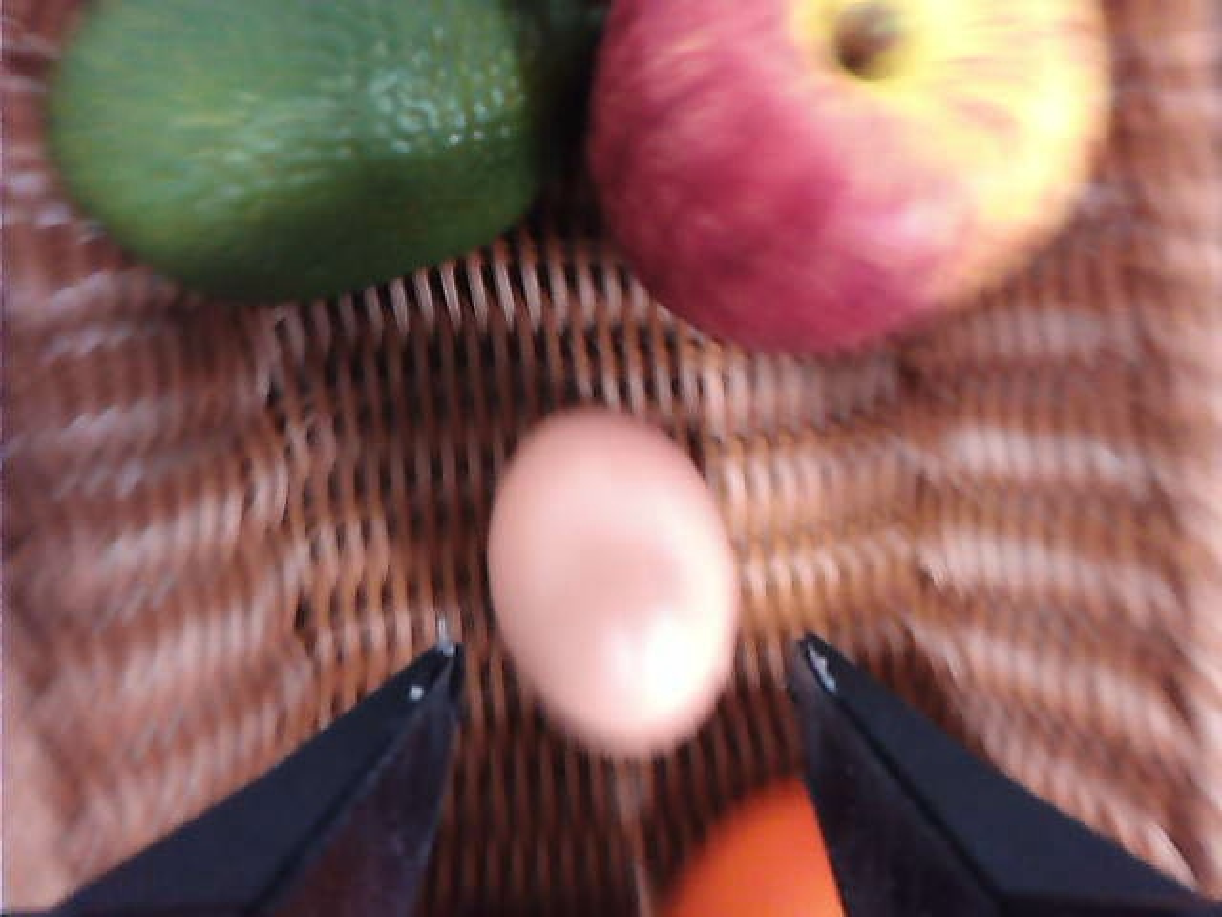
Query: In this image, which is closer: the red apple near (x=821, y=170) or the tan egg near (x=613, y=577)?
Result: I'd say the red apple.
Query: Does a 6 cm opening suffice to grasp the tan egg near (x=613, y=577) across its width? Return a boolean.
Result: True
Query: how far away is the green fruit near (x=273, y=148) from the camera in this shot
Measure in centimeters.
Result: 11.8 cm from the camera.
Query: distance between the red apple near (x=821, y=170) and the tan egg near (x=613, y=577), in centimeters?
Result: Approximately 7.0 cm.
